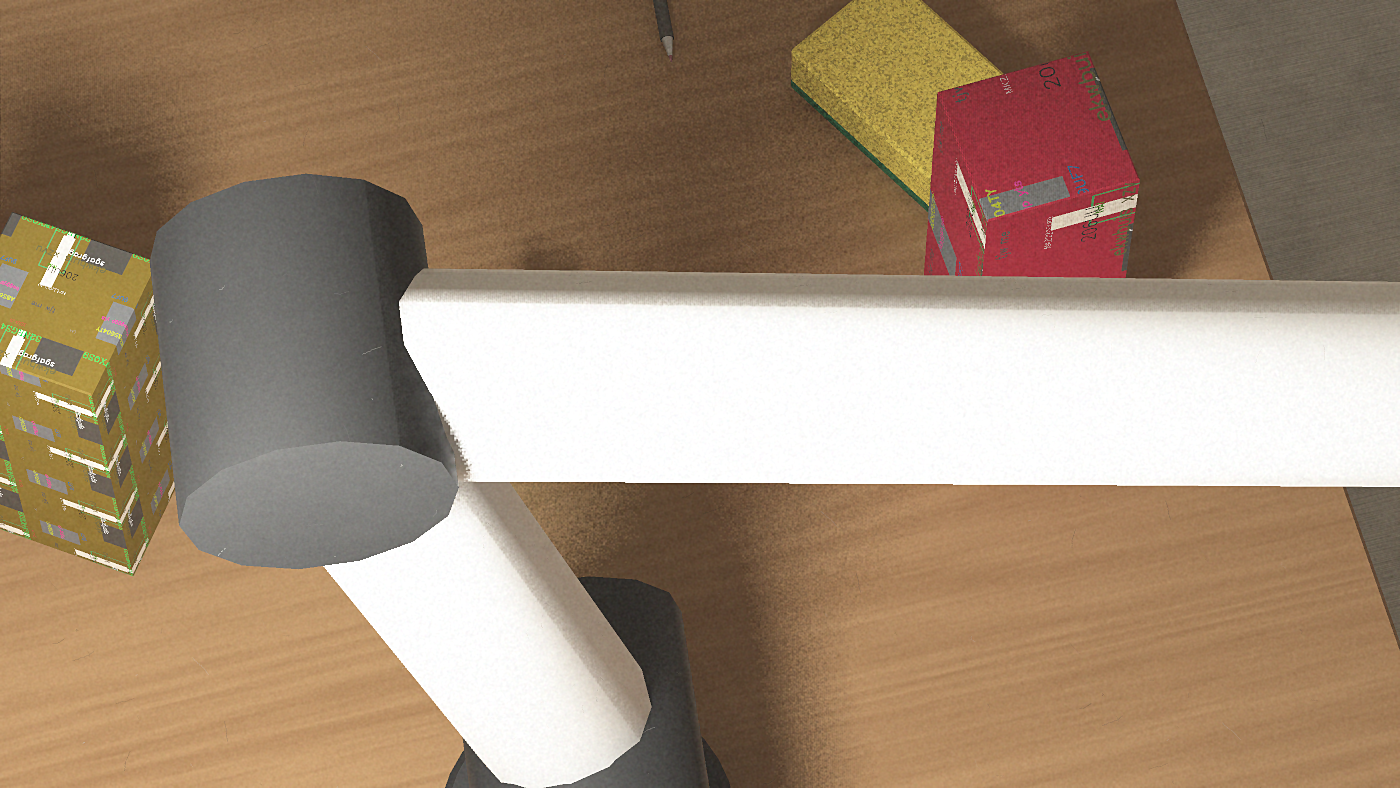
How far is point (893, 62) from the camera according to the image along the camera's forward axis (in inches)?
102.88

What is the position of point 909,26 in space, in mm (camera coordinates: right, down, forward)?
(104, -183, 2623)

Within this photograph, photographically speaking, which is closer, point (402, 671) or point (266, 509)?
point (266, 509)

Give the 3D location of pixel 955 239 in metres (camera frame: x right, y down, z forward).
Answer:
(0.120, -0.073, 2.480)

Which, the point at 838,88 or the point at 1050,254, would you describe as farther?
the point at 838,88

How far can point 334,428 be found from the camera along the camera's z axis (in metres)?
1.928

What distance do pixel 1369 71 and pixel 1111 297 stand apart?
1.376 meters

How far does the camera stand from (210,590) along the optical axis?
99.23 inches

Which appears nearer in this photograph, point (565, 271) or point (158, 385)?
point (565, 271)

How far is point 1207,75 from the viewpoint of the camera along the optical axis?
132.73 inches

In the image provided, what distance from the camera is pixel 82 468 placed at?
7.975ft

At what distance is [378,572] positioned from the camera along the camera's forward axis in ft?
6.793

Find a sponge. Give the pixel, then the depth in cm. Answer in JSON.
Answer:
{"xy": [886, 81], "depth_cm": 260.8}

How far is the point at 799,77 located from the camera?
262.9cm

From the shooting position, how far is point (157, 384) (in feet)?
8.046

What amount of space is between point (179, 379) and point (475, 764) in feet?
1.331

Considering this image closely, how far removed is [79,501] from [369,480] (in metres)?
0.536

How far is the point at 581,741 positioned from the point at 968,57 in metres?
0.513
